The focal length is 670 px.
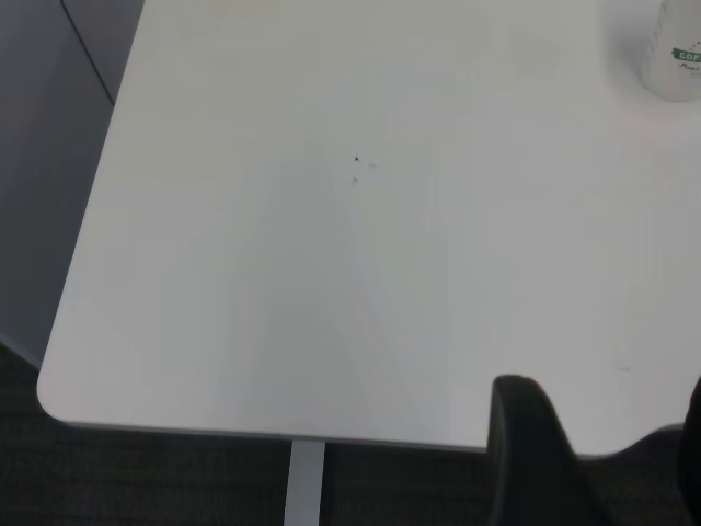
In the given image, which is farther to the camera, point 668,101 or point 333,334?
point 668,101

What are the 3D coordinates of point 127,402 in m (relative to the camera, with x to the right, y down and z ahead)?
(-0.158, 0.091, 0.465)

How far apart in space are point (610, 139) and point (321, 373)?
1.021 ft

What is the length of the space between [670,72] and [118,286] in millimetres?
470

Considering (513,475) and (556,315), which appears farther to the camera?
(556,315)

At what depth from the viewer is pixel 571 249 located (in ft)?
1.69

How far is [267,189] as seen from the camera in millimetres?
547

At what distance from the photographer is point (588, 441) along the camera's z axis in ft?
1.47

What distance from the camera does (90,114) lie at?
1.09 meters

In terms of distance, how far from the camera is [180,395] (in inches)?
18.38

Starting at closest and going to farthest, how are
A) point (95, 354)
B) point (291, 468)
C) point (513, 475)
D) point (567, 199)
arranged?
point (513, 475) < point (95, 354) < point (567, 199) < point (291, 468)

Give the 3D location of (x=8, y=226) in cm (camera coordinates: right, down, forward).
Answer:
(-48.2, -6.2, 93.5)

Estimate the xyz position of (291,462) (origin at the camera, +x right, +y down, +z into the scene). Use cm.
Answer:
(-12.3, 36.0, 126.0)

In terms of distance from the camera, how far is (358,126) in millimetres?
574

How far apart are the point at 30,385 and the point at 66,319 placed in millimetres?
1028

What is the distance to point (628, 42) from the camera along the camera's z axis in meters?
0.61

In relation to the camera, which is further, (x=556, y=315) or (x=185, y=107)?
(x=185, y=107)

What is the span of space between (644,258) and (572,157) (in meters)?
0.10

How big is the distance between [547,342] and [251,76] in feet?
1.13

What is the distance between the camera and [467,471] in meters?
1.26

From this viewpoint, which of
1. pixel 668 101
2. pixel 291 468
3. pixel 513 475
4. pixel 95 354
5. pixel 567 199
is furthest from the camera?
pixel 291 468

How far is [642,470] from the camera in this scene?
1255 millimetres

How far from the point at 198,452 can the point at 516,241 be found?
0.98 metres
